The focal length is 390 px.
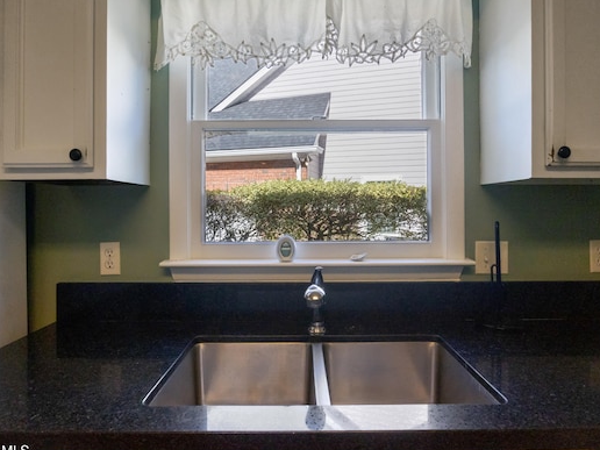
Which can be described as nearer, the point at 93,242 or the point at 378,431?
the point at 378,431

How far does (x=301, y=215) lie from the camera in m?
1.48

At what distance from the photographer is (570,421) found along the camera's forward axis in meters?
0.72

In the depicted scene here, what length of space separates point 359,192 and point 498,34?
0.69m

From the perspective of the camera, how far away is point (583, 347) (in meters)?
1.13

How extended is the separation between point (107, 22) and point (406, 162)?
1.08m

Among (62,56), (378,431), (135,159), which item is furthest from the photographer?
(135,159)

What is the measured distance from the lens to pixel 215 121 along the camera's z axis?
1445mm

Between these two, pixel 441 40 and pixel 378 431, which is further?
pixel 441 40

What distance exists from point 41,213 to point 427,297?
1.42m

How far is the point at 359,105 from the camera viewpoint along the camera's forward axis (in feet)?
4.88

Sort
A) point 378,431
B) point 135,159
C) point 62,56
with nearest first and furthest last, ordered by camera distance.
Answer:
1. point 378,431
2. point 62,56
3. point 135,159

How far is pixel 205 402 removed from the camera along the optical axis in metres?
1.16

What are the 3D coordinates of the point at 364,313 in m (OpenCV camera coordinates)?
(0.23, 0.32, 1.39)

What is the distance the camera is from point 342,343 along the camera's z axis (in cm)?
122

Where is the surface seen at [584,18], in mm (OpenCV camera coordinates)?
(794, -579, 1091)

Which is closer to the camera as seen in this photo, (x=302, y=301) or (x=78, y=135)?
(x=78, y=135)

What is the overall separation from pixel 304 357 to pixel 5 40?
1.25m

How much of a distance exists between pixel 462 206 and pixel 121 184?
1.22 m

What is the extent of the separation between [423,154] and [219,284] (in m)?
0.91

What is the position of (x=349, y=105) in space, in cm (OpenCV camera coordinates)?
(19, -46, 149)

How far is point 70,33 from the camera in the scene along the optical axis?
106 cm

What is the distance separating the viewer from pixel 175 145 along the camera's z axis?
4.63 feet
